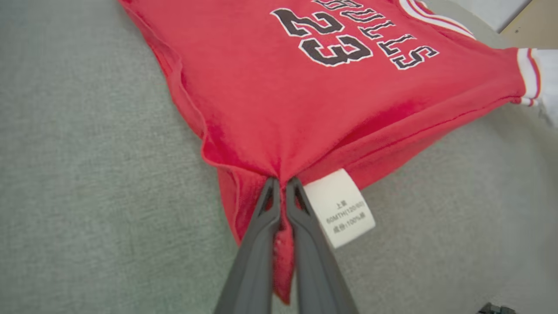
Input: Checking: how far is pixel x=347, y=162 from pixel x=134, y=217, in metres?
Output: 0.121
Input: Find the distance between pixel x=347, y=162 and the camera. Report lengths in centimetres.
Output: 12.8
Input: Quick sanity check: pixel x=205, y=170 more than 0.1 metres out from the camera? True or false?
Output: true
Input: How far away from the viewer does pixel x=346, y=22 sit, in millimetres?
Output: 228
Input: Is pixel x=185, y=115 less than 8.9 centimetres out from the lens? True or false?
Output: false
